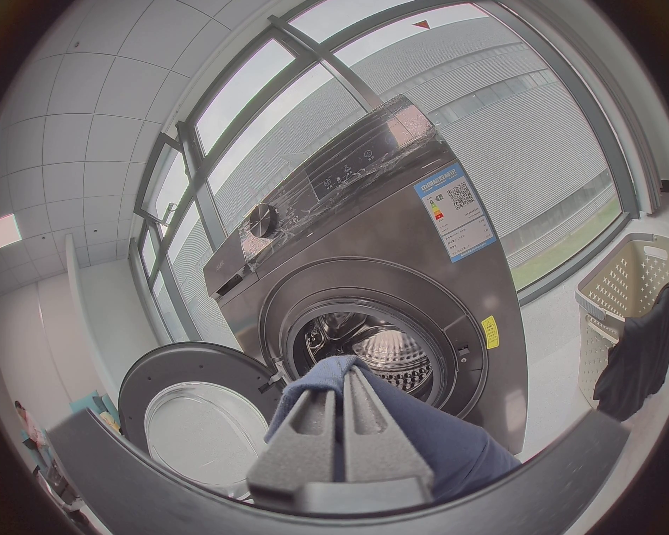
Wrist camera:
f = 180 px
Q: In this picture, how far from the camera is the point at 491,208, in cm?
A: The point at 491,208 sits about 74.2cm away.
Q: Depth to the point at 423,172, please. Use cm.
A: Looks like 19.9cm.
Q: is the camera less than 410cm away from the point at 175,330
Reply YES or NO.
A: YES
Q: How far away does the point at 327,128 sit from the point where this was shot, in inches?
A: It's roughly 39.3in from the lens.
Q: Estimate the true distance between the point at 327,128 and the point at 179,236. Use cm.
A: Approximately 213.0cm.
